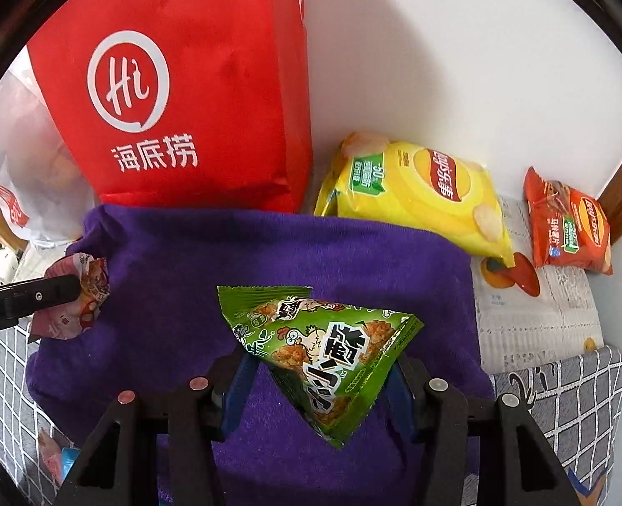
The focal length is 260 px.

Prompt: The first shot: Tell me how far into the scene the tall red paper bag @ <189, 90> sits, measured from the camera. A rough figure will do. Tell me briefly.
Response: Estimated at 12 cm.

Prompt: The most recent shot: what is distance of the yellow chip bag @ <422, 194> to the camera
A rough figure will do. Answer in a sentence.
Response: It's about 19 cm away.

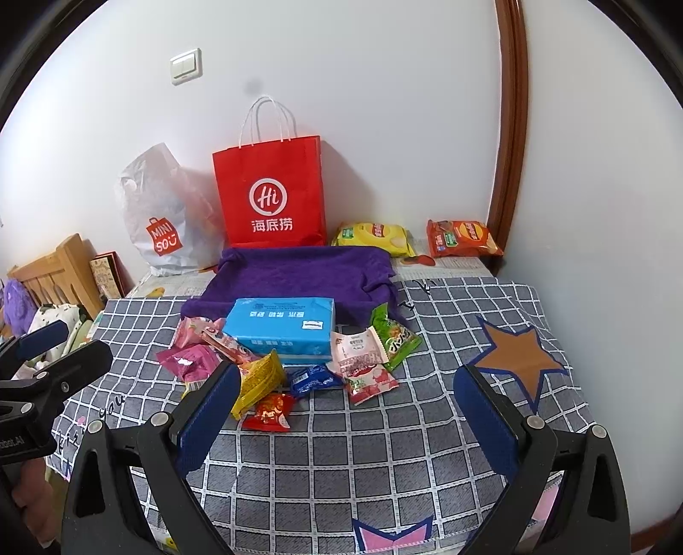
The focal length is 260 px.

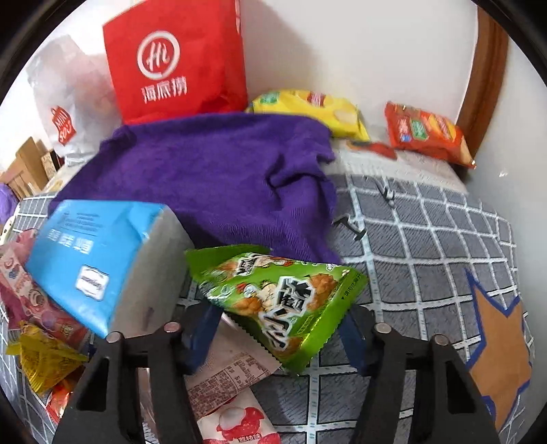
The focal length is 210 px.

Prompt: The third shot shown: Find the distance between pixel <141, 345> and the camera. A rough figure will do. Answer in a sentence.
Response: It's roughly 6 cm from the lens.

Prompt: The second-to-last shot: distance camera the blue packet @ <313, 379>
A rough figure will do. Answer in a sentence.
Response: It's 31 cm away.

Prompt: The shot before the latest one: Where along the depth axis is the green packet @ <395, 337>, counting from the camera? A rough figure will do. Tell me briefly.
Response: Looks like 35 cm.

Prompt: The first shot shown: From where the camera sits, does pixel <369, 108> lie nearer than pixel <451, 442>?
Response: No

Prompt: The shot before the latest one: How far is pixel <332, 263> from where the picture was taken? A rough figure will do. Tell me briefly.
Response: Depth: 56 cm.

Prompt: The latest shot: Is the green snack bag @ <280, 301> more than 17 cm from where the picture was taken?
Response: No

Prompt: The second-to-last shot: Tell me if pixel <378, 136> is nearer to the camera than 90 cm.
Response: Yes

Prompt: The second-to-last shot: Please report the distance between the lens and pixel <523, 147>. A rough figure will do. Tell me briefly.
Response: 47 cm or so.

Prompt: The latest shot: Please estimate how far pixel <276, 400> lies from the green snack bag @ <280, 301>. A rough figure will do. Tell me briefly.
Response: Looks like 7 cm.

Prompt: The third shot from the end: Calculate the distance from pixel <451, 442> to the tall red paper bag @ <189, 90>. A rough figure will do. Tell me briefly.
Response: 20 cm

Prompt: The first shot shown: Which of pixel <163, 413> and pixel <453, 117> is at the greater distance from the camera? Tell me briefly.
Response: Pixel <453, 117>.

